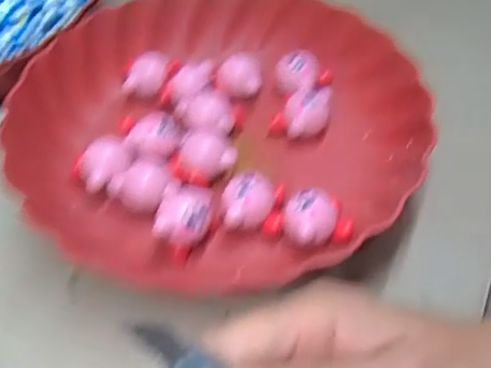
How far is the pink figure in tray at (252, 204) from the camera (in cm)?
34.6
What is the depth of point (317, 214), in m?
0.326
